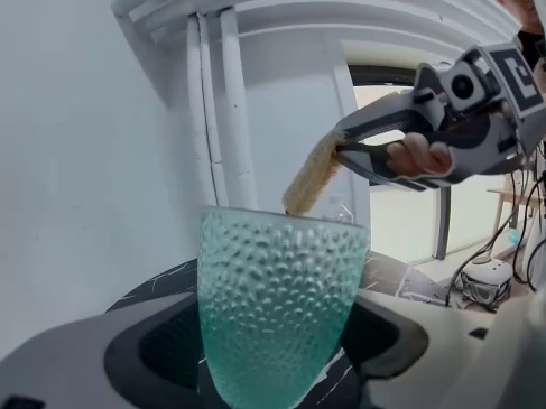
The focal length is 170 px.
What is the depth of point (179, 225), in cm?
94.9
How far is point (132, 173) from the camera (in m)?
0.636
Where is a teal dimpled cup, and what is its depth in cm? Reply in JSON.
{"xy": [278, 280], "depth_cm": 5.7}
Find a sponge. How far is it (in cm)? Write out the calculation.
Pixel: (321, 167)
Endpoints: (304, 165), (329, 181)
Apparent size = √((329 − 304)² + (181 − 165)²) = 30 px
Actual size ≈ 2.6 cm
Distance = focal length × actual size / apparent size = 170 × 2.6 / 30 = 14.7 cm
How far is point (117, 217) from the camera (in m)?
0.539
